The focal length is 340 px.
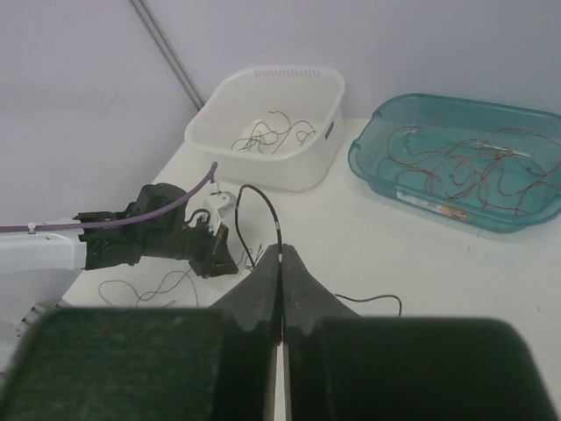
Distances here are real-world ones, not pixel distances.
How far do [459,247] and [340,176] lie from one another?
0.289 meters

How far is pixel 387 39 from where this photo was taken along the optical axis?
2.169 ft

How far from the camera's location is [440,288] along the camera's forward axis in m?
0.567

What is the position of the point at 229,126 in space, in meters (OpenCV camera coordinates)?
(-0.140, -0.237, 0.917)

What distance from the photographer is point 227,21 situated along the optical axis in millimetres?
802

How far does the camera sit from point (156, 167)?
1.049 m

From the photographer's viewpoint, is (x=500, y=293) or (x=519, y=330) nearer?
(x=519, y=330)

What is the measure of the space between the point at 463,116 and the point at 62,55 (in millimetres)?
884

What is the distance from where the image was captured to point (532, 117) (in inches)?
24.26

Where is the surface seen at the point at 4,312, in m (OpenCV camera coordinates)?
(-0.648, 0.228, 0.793)

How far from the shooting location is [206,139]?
84.2 centimetres

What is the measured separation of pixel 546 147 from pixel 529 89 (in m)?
0.111

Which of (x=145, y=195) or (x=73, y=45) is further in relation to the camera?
(x=73, y=45)

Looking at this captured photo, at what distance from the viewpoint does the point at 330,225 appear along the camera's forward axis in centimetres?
70.6

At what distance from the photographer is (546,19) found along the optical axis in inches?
20.54

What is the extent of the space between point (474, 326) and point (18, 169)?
938mm

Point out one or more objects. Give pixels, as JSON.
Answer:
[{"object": "cable", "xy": [271, 206]}]

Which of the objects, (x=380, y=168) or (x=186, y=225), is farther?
(x=380, y=168)
